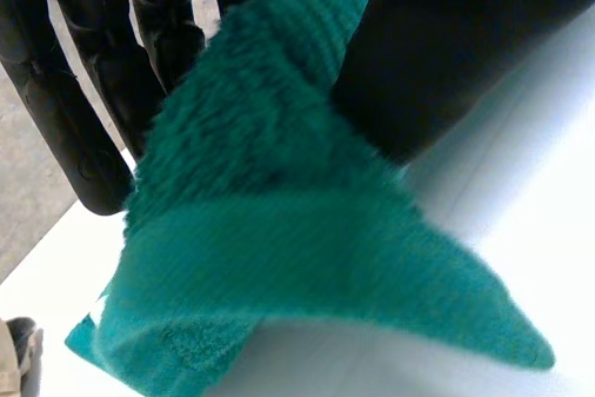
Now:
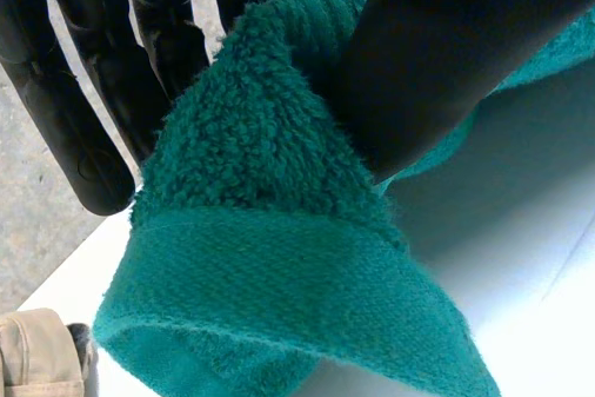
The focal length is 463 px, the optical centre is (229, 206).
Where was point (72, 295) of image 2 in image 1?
[25, 293]
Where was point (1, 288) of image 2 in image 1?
out of view
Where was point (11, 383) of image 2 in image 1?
out of view
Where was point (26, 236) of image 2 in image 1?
out of view
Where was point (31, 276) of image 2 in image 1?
out of view
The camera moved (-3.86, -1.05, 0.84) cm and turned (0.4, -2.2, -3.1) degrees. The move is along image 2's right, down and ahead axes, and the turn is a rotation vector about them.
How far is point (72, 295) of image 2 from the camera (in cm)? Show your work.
Same point in image 1: (25, 293)
Lens distortion: small
Corrected for the turn = (25, 293) rotated by (-0.4, 2.2, 3.1) degrees = (41, 284)
Disparity in x = 41 - 72 = -31 px
Pixels from centre = 41 - 229 = -188 px
Depth = (focal length * move right - pixels from centre * move ahead) / disparity = (463 * (-3.86) - (-188) * 0.84) / (-31) = (-1787.18 - (-157.92)) / (-31) = -1629.26 / (-31) = 52.6 cm
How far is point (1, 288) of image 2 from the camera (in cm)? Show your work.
Same point in image 1: out of view, so can't triangulate
Depth by eye ~ 60.2 cm
